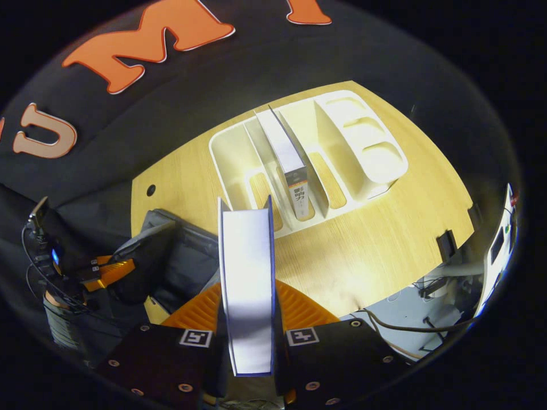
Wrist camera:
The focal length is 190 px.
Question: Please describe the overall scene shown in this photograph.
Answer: A gripper with orange fingers holds a book with a dark blue cover above a light wooden table. On the table is a cream tray divided into compartments, one of which contains another book. A black backdrop with large orange letters surrounds the workspace, and dark items and cables are visible at the left.

Question: In this picture, how far from the camera is the point at <180, 268>? [centimetres]
Answer: 43.0 cm

Question: hey which is further back, point <200, 244> or point <162, 158>
Answer: point <162, 158>

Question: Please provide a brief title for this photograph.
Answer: Robotic Gripper at a Wooden Table

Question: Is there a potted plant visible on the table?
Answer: No, there is not.

